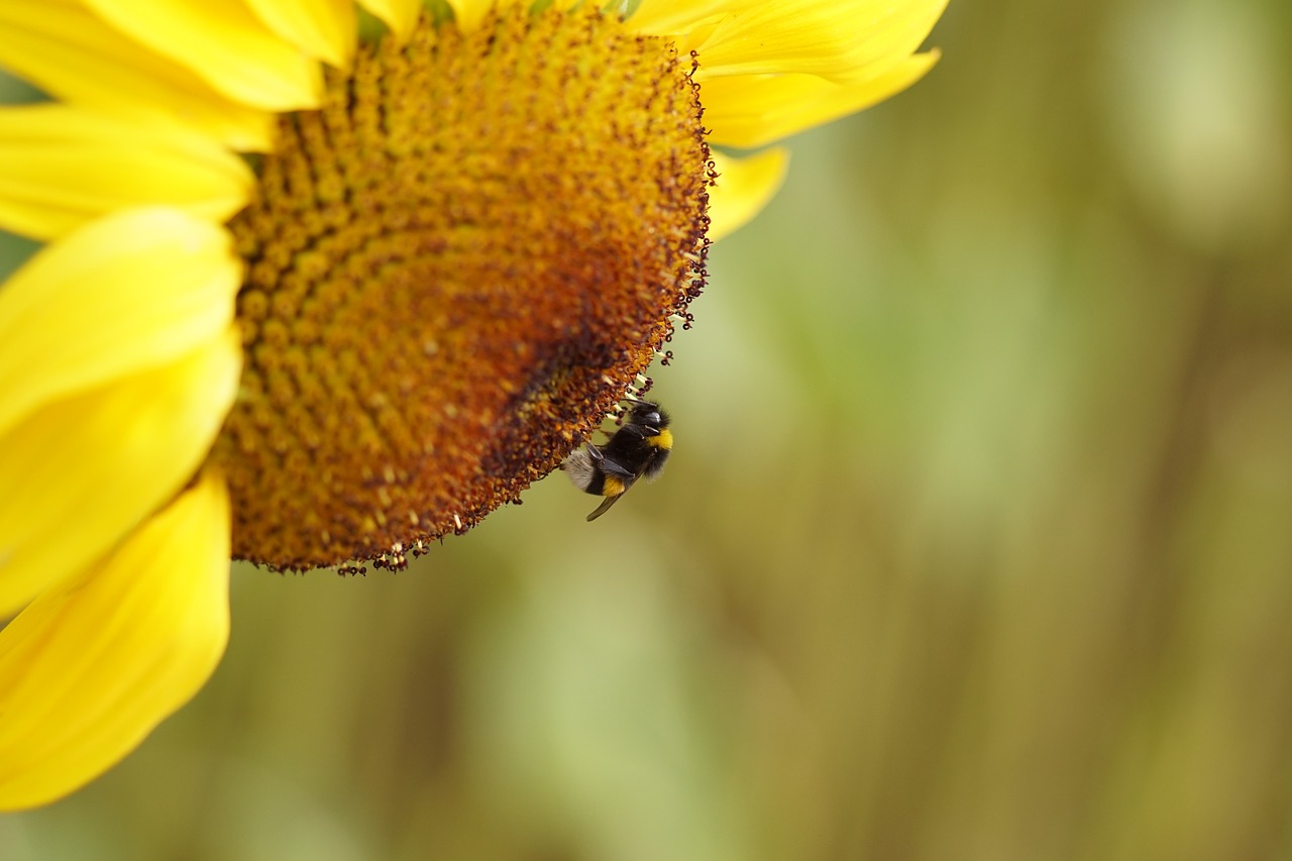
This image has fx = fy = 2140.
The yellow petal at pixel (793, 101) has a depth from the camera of 317 millimetres.
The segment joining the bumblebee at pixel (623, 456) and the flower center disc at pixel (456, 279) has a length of 102 millimetres.
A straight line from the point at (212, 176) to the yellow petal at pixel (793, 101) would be 97 millimetres long.
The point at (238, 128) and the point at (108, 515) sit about 51 millimetres from each other.
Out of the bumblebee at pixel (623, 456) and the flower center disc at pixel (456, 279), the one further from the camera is the bumblebee.
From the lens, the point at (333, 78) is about 274 millimetres away.
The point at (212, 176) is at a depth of 258 millimetres.
